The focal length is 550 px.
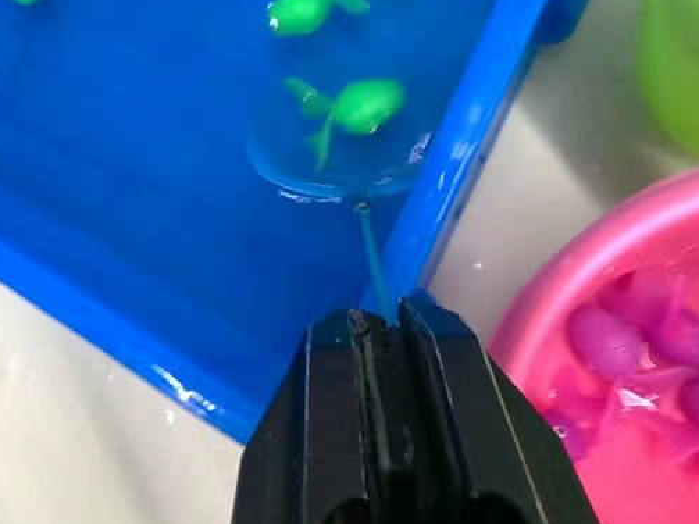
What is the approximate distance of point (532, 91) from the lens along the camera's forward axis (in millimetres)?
187

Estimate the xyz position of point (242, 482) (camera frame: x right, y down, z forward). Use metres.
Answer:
(-0.012, 0.025, 0.061)

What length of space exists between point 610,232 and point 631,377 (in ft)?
0.24

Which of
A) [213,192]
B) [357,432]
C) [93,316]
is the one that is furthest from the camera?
[213,192]

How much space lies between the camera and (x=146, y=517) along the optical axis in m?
0.23

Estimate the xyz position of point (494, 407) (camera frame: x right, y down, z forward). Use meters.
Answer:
(0.017, 0.017, 0.063)

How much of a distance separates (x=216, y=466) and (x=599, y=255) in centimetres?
17.6

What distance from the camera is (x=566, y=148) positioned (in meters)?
0.18

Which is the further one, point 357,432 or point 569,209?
point 569,209

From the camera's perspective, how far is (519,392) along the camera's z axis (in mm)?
66

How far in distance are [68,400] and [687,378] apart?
24.9 cm

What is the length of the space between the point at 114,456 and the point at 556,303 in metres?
0.21

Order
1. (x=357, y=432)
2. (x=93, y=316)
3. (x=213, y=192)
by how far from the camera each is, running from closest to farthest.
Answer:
(x=357, y=432), (x=93, y=316), (x=213, y=192)

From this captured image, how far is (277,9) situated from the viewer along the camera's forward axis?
19.0 cm

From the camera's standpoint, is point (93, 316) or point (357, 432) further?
point (93, 316)

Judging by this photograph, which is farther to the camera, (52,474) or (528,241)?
(52,474)

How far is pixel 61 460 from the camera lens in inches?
9.86

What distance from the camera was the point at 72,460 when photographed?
0.25m

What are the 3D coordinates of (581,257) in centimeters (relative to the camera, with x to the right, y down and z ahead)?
(4.9, -0.1, 11.5)

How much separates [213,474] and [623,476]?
0.15 metres

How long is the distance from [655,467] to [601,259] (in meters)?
0.09

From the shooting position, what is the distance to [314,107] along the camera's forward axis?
0.630 ft

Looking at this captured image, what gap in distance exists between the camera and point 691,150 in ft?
0.55
